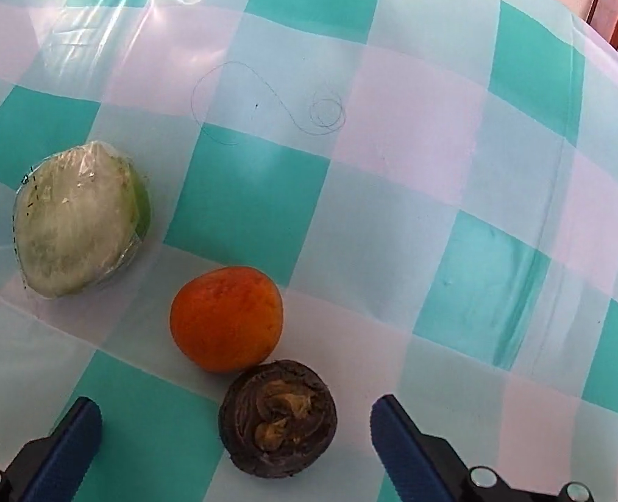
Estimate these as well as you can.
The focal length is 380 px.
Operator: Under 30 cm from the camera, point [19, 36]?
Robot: Yes.
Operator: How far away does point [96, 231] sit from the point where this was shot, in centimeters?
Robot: 11.7 cm from the camera.
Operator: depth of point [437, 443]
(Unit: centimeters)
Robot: Around 8.2 cm.
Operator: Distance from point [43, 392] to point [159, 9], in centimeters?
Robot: Estimated: 17.9 cm.
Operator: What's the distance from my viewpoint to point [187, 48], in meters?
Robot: It's about 0.149 m away.
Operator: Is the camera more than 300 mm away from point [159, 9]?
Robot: No.
